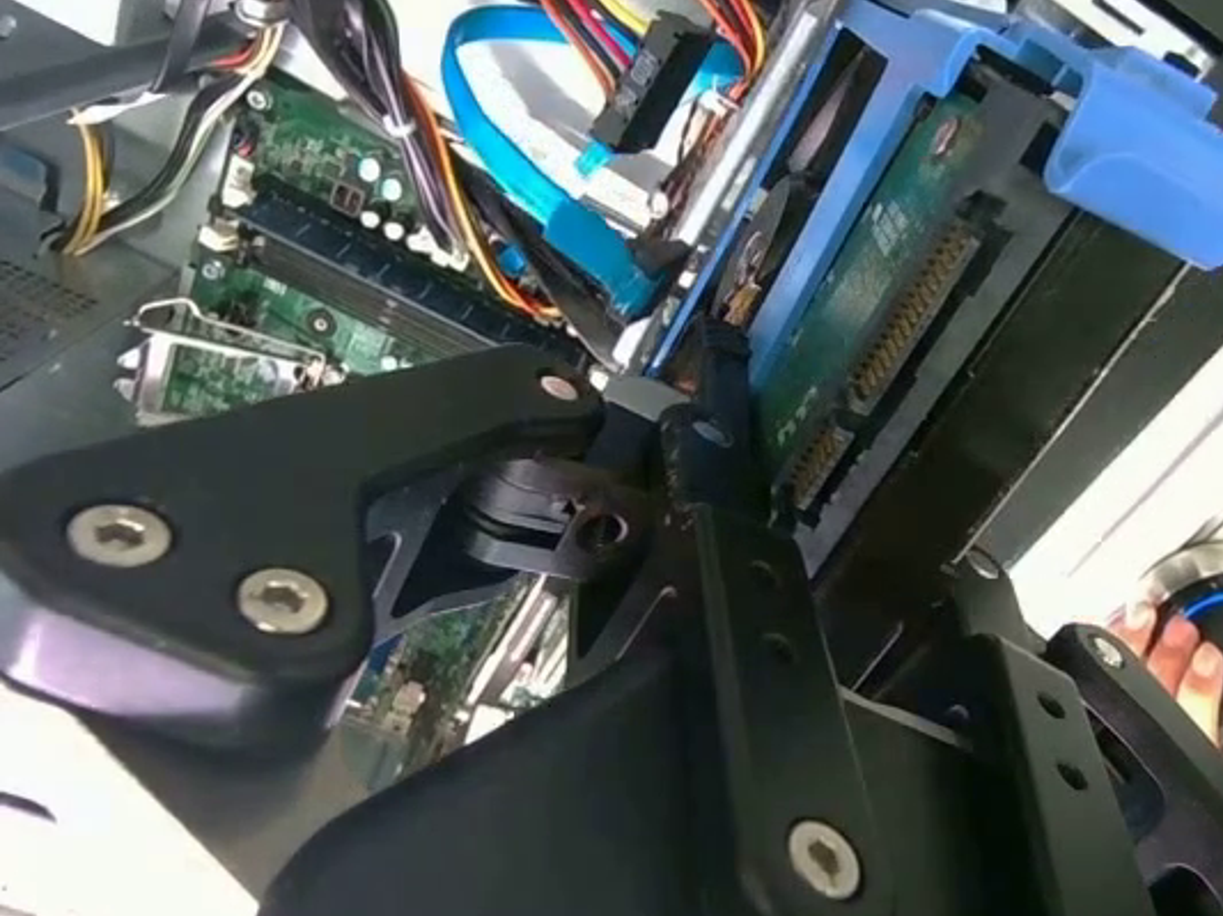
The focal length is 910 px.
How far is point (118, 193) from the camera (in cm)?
33.8
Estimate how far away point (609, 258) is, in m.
0.158
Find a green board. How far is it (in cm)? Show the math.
Location: (905, 216)
Edge pixels: (777, 466), (962, 96)
Size in the image = √((962 − 777)² + (466 − 96)²) = 414 px
Actual size ≈ 5.1 cm
Depth = focal length × actual size / size in the image = 910 × 5.1 / 414 = 11.2 cm
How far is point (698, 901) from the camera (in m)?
0.064
